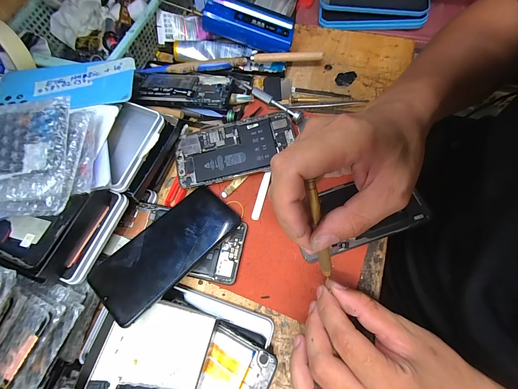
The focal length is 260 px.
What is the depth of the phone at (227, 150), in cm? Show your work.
Opposite edges: (176, 163), (295, 136)
True size across the line of sight: about 15.6 cm
Size in pixels = sqrt((295 - 176)^2 + (163 - 136)^2) = 122 px
Depth = focal length * true size / size in pixels = 260 * 15.6 / 122 = 33.2 cm
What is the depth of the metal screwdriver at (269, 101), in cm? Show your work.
Opposite edges: (233, 77), (300, 122)
True size across the line of sight: about 11.2 cm
Size in pixels = sqrt((300 - 233)^2 + (122 - 77)^2) = 81 px
Depth = focal length * true size / size in pixels = 260 * 11.2 / 81 = 36.0 cm
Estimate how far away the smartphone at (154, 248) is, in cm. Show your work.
Opposite edges: (104, 306), (222, 200)
True size across the line of sight: about 17.2 cm
Size in pixels = sqrt((222 - 104)^2 + (306 - 200)^2) = 159 px
Depth = focal length * true size / size in pixels = 260 * 17.2 / 159 = 28.1 cm
